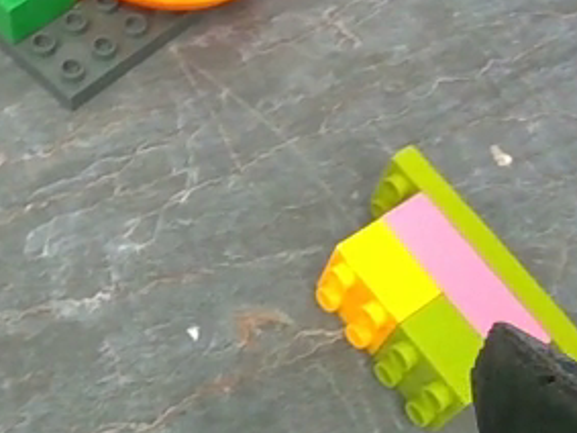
(1) Find how much deeper point <449, 23> is than point <376, 425> in this image.
A: 51 mm
B: 94 mm
Solution: B
(2) Straight-line distance, point <200, 166> to point <376, 425>?
A: 64 mm
B: 113 mm
C: 344 mm
D: 197 mm
Solution: B
(3) Need to know the nearer one: point <253, 43> or point <33, 254>.
A: point <33, 254>
B: point <253, 43>
Solution: A
(4) Camera-to-point <164, 299> range?
A: 298 mm
B: 168 mm
Solution: A
(5) Are the camera and point <200, 166> separated by more than 790 mm?
A: No
B: Yes
Solution: A
(6) Estimate depth: point <278, 135>.
A: 340 mm
B: 208 mm
Solution: A
(7) Judging from the image, how far is point <33, 254> from point <449, 23>?
A: 358 mm
B: 203 mm
C: 634 mm
Solution: B
(8) need distance point <278, 135> to point <164, 299>
A: 136 mm
B: 227 mm
C: 82 mm
D: 379 mm
Solution: C
